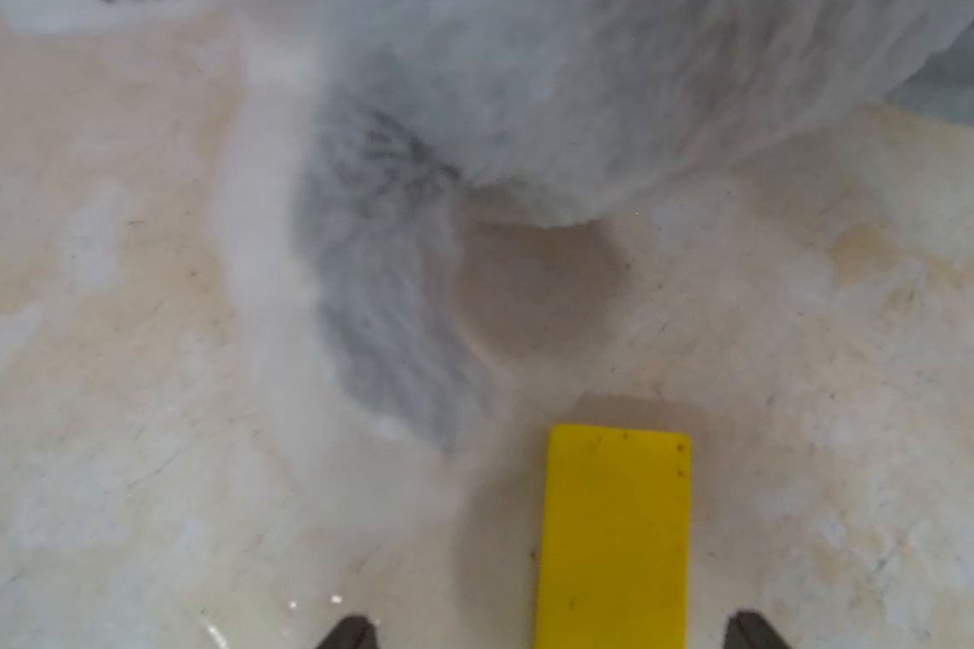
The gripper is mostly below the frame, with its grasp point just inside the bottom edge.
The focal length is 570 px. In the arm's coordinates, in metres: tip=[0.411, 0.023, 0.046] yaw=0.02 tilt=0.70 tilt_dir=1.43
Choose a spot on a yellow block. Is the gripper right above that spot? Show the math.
Yellow block: at (609, 642)
Spot straight below the gripper: (533, 611)
Offset right in the picture ≈ 0.015 m
Offset up in the picture ≈ -0.005 m
Picture right, in the arm's axes = (cos(yaw), sin(yaw)) = (cos(0.02), sin(0.02)) = (1.000, 0.020)
Picture up, in the arm's axes = (-sin(yaw), cos(yaw)) = (-0.020, 1.000)
Move = offset right · picture right + offset up · picture up = 0.015 · (1.000, 0.020) + (-0.005) · (-0.020, 1.000) = (0.015, -0.005) m
Target = tip + move = (0.411, 0.023) + (0.015, -0.005) = (0.426, 0.018) m
Distance to move = √(0.015² + (-0.005)²) = 0.016 m
Lined up (within 0.02 m)? 0.016 < 0.02, so yes
